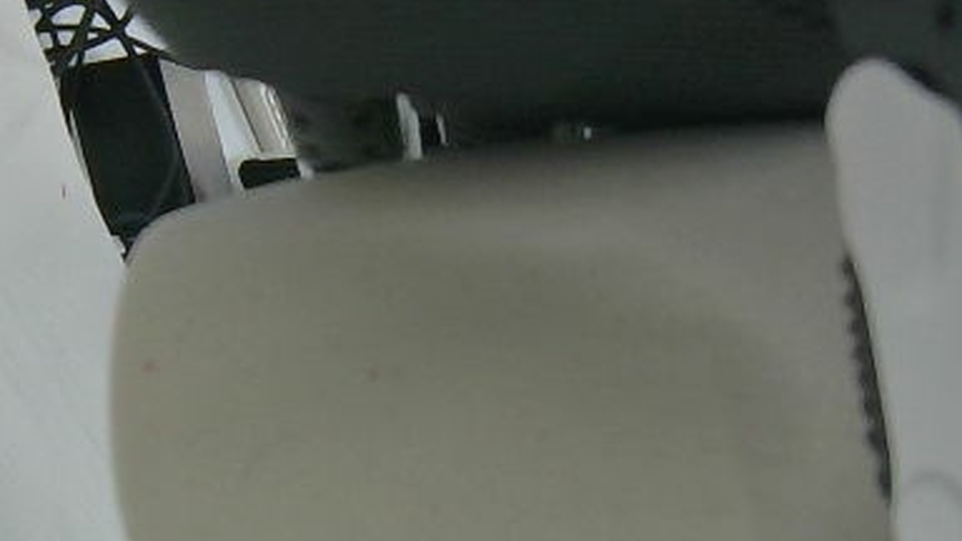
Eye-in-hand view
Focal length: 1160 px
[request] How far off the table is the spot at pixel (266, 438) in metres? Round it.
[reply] It's 0.26 meters up.
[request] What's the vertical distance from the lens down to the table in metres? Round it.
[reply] The camera is at 0.30 meters.
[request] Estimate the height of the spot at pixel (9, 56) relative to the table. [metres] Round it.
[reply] It's 0.00 meters up.
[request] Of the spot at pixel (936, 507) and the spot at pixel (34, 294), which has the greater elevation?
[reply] The spot at pixel (936, 507) is higher.
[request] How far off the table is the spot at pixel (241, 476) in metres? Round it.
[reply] Its height is 0.26 meters.
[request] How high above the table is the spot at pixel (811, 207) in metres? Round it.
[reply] It's 0.31 meters up.
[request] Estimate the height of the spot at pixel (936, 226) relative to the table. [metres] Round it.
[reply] Its height is 0.32 meters.
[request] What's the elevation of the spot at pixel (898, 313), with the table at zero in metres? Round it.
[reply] Its height is 0.32 meters.
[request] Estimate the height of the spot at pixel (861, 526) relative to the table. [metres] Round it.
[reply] Its height is 0.32 meters.
